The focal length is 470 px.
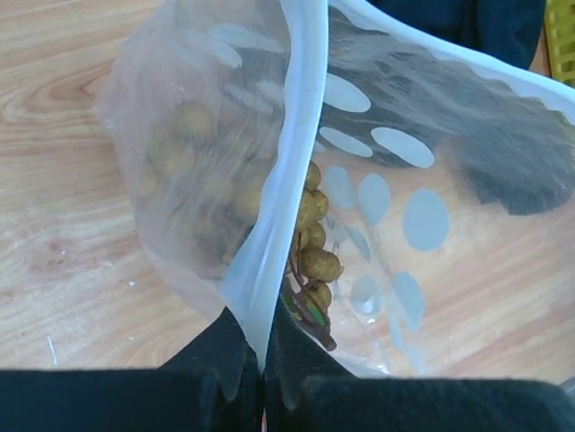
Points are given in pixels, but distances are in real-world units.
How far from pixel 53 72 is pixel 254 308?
0.933 feet

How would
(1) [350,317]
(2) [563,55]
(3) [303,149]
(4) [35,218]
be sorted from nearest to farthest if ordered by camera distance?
(3) [303,149]
(1) [350,317]
(4) [35,218]
(2) [563,55]

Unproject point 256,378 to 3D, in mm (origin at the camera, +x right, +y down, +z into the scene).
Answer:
(-6, 30, 84)

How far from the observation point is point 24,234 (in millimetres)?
308

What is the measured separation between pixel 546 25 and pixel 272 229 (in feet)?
1.445

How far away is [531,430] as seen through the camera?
3.3cm

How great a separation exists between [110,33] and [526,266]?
31.9 cm

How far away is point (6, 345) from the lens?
306 mm

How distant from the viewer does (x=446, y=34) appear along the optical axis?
369mm

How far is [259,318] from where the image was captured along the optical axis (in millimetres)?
99

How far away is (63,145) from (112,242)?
0.074 m

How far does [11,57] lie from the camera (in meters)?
0.302

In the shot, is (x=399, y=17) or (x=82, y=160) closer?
(x=82, y=160)

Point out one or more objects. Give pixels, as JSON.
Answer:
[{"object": "tan longans", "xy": [315, 261]}, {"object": "clear zip-top bag", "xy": [195, 159]}]

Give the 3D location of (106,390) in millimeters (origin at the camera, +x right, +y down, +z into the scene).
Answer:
(-13, 13, 33)

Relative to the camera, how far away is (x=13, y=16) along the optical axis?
302 mm

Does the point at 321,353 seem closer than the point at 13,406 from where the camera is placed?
No

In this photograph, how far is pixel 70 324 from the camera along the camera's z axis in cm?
31.9
